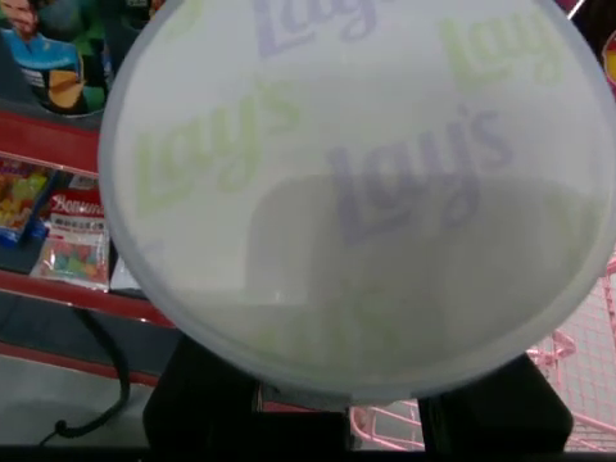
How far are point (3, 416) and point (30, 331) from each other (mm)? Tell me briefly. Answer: Roughly 212 mm in a straight line.
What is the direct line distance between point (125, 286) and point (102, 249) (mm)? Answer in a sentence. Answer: The distance is about 75 mm.
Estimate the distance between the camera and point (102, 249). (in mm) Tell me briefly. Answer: 715 mm, roughly.
